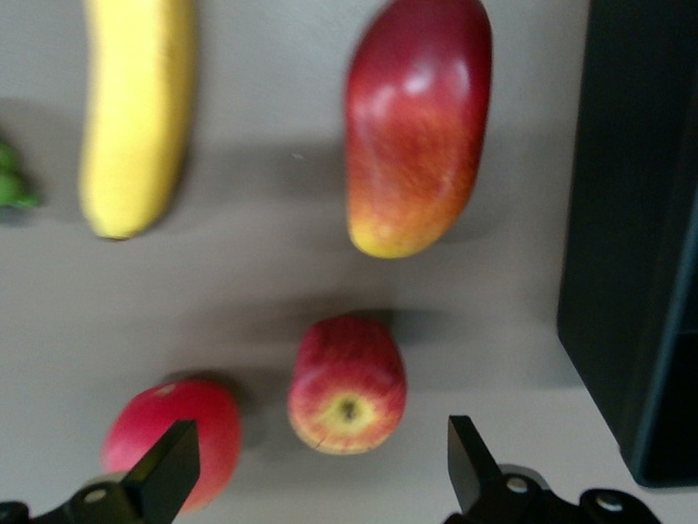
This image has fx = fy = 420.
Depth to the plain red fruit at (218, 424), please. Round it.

The plain red fruit at (218, 424) sits about 0.26 m away.

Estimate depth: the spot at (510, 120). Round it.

The spot at (510, 120) sits about 0.22 m away.

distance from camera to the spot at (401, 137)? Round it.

Depth: 0.17 m.

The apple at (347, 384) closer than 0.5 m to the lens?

Yes.

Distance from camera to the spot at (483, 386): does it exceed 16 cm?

Yes.

